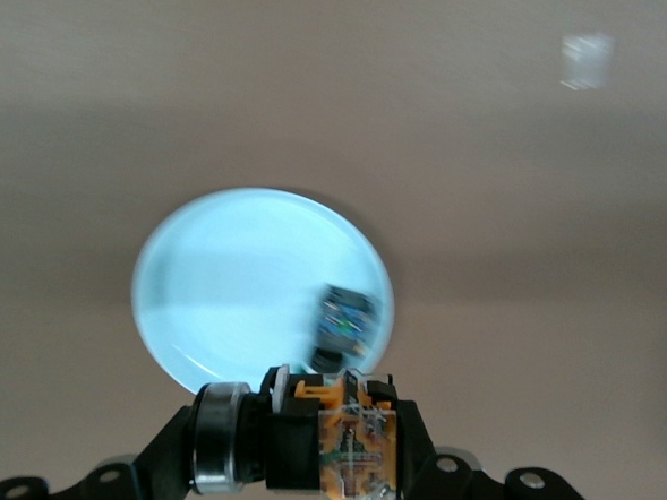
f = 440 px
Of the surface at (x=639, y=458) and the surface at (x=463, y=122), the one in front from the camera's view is the surface at (x=463, y=122).
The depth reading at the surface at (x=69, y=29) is 26.7 centimetres.
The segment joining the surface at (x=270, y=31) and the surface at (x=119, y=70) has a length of 9.9 centimetres.
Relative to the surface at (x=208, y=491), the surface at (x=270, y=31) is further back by 14.0 centimetres.
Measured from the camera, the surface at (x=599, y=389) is 37.8 centimetres away.
